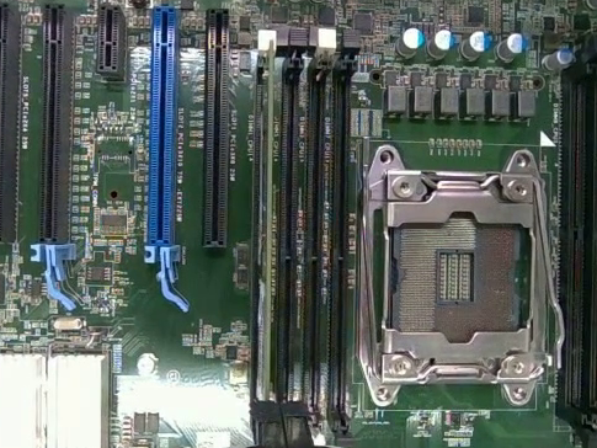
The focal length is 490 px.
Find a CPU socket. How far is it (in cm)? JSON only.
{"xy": [458, 307], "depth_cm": 19.1}
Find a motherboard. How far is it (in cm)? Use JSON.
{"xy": [190, 177], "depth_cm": 19.0}
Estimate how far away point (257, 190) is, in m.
0.190
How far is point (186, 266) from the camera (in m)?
0.190
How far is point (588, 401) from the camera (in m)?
0.192
